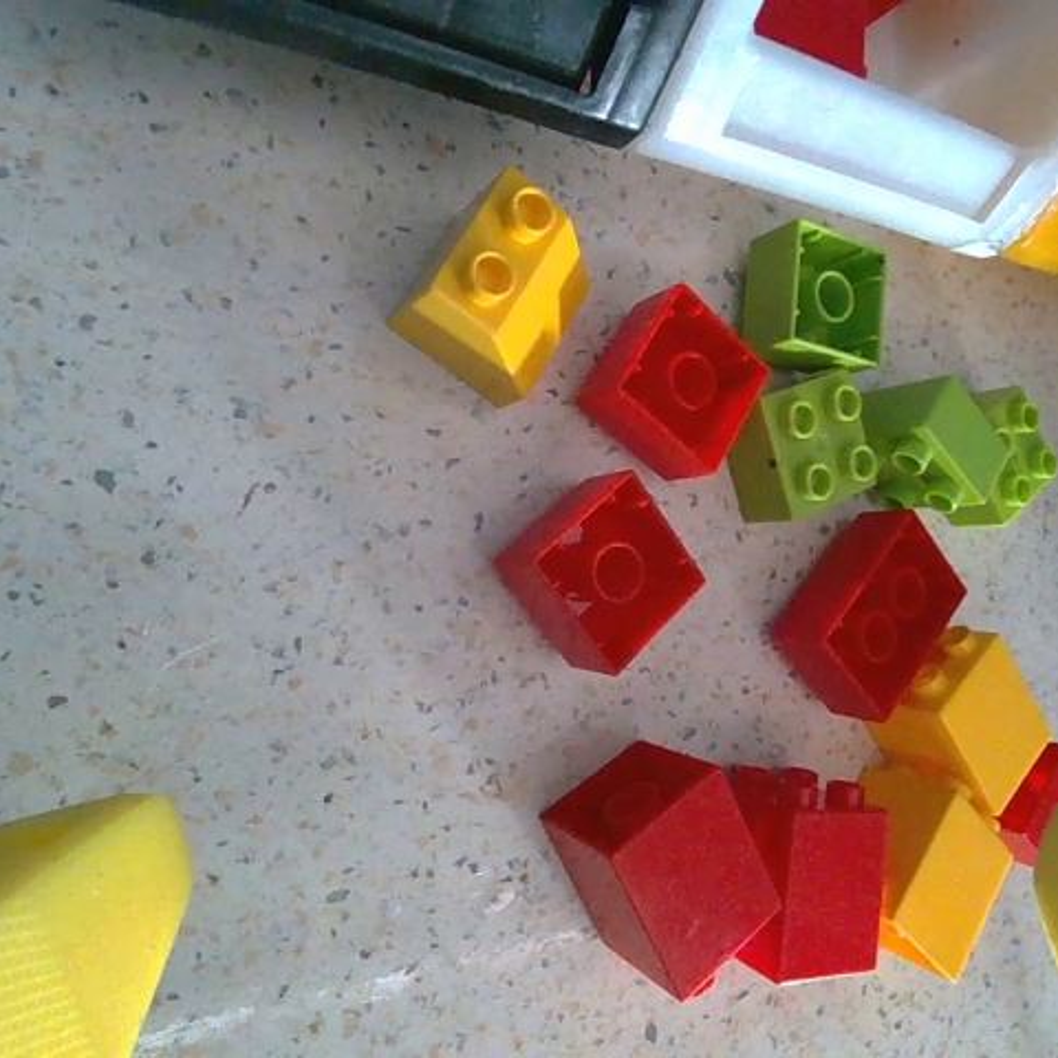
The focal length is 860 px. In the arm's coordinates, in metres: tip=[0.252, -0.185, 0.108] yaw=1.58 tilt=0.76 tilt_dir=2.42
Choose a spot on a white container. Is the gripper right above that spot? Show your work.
White container: at (981, 104)
Spot straight below the gripper: (359, 720)
Gap right in the image ≈ 0.158 m
Gap up in the image ≈ 0.161 m
Image right, in the arm's axes = (cos(yaw), sin(yaw)) = (cos(1.58), sin(1.58)) = (-0.009, 1.000)
Image up, in the arm's axes = (-sin(yaw), cos(yaw)) = (-1.000, -0.009)
Move = gap right * image right + gap up * image up = 0.158 * (-0.009, 1.000) + 0.161 * (-1.000, -0.009) = (-0.162, 0.157) m
Goal = tip + move = (0.252, -0.185) + (-0.162, 0.157) = (0.090, -0.028) m
Length of the move = sqrt((-0.162)^2 + 0.157^2) = 0.226 m
Lined up (within 0.02 m)? 0.226 >= 0.02, so no
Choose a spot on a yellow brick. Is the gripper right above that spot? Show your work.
Yellow brick: at (946, 858)
Spot straight below the gripper: (359, 720)
Gap right in the image ≈ 0.142 m
Gap up in the image ≈ -0.042 m
Image right, in the arm's axes = (cos(yaw), sin(yaw)) = (cos(1.58), sin(1.58)) = (-0.009, 1.000)
Image up, in the arm's axes = (-sin(yaw), cos(yaw)) = (-1.000, -0.009)
Move = gap right * image right + gap up * image up = 0.142 * (-0.009, 1.000) + (-0.042) * (-1.000, -0.009) = (0.041, 0.142) m
Goal = tip + move = (0.252, -0.185) + (0.041, 0.142) = (0.293, -0.043) m
Length of the move = sqrt(0.041^2 + 0.142^2) = 0.148 m
Lined up (within 0.02 m)? 0.148 >= 0.02, so no
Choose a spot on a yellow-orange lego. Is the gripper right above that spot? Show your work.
Yellow-orange lego: at (492, 307)
Spot straight below the gripper: (359, 720)
Gap right in the image ≈ 0.016 m
Gap up in the image ≈ 0.080 m
Image right, in the arm's axes = (cos(yaw), sin(yaw)) = (cos(1.58), sin(1.58)) = (-0.009, 1.000)
Image up, in the arm's axes = (-sin(yaw), cos(yaw)) = (-1.000, -0.009)
Move = gap right * image right + gap up * image up = 0.016 * (-0.009, 1.000) + 0.080 * (-1.000, -0.009) = (-0.080, 0.015) m
Goal = tip + move = (0.252, -0.185) + (-0.080, 0.015) = (0.172, -0.170) m
Length of the move = sqrt((-0.080)^2 + 0.015^2) = 0.081 m
Lined up (within 0.02 m)? 0.081 >= 0.02, so no
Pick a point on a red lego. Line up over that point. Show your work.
Red lego: at (673, 386)
Spot straight below the gripper: (359, 720)
Gap right in the image ≈ 0.062 m
Gap up in the image ≈ 0.071 m
Image right, in the arm's axes = (cos(yaw), sin(yaw)) = (cos(1.58), sin(1.58)) = (-0.009, 1.000)
Image up, in the arm's axes = (-sin(yaw), cos(yaw)) = (-1.000, -0.009)
Move = gap right * image right + gap up * image up = 0.062 * (-0.009, 1.000) + 0.071 * (-1.000, -0.009) = (-0.072, 0.061) m
Goal = tip + move = (0.252, -0.185) + (-0.072, 0.061) = (0.180, -0.124) m
Length of the move = sqrt((-0.072)^2 + 0.061^2) = 0.094 m
Already lined up (within 0.02 m)? 0.094 >= 0.02, so no
